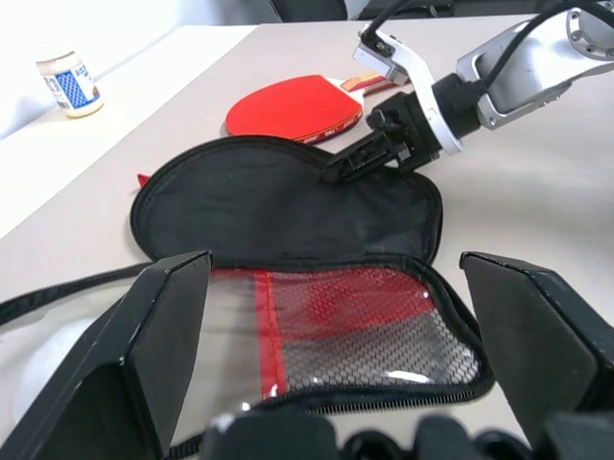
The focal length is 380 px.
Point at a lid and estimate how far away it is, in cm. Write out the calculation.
Pixel: (242, 195)
Edges: (134, 202), (439, 197)
Span in pixels = sqrt((439 - 134)^2 + (202 - 197)^2) = 305 px
Real span: about 28.4 cm
Depth = focal length * real span / span in pixels = 380 * 28.4 / 305 = 35.4 cm
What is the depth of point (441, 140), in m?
0.287
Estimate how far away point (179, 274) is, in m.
0.080
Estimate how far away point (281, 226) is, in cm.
33.6
